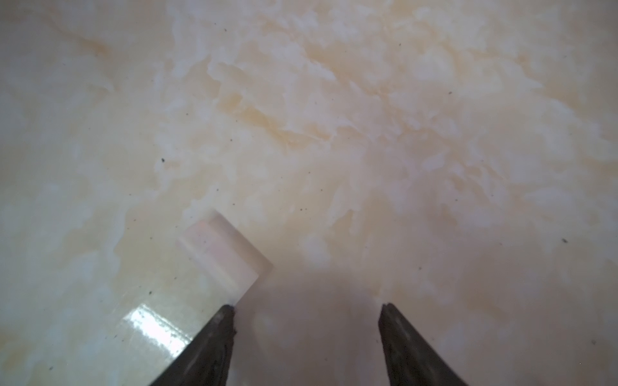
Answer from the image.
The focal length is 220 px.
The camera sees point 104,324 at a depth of ten centimetres.
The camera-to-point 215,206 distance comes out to eleven centimetres.
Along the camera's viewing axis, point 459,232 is eleven centimetres out.
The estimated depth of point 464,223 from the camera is twelve centimetres.
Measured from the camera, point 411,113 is twelve centimetres away.
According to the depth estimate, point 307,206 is eleven centimetres from the camera.
